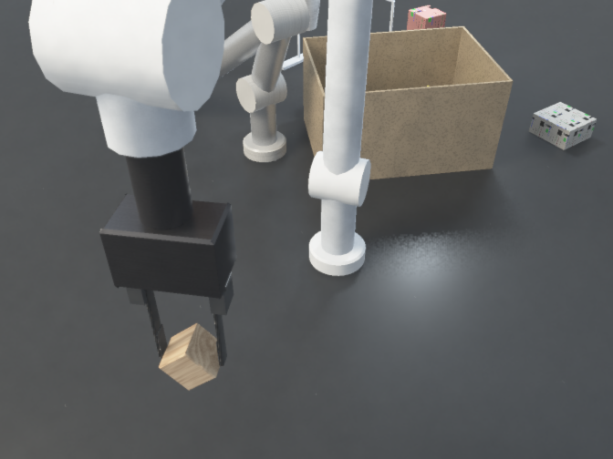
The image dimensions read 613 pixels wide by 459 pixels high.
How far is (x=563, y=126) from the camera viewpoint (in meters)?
1.432

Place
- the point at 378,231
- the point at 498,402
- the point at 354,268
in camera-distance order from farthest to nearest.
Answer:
the point at 378,231 → the point at 354,268 → the point at 498,402

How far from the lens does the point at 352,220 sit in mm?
1077

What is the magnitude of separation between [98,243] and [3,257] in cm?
18.5

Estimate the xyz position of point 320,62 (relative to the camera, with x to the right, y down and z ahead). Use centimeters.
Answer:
(3.5, -41.6, 147.5)

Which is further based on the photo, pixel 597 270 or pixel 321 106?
pixel 321 106

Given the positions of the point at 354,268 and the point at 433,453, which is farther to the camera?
the point at 354,268

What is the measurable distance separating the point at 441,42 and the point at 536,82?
39.9 cm

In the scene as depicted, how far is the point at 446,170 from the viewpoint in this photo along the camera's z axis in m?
1.376

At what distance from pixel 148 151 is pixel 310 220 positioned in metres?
0.867

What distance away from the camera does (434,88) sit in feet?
4.047

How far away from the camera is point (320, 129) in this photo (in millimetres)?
1286

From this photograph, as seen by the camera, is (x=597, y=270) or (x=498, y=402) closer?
(x=498, y=402)

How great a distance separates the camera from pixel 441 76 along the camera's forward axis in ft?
5.083

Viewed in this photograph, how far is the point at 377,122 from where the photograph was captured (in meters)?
1.266

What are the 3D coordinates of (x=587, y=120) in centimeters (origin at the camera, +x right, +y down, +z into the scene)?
(67.5, -26.2, 145.0)

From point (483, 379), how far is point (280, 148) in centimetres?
71.7

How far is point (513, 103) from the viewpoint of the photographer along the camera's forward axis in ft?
5.335

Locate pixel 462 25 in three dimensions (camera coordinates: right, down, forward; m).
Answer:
(0.534, -0.700, 2.047)

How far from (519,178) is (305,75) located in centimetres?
56.1

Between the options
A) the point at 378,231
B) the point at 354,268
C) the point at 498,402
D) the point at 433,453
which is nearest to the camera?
the point at 433,453

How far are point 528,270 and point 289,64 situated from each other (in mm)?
1000

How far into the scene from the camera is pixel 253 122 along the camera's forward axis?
54.26 inches
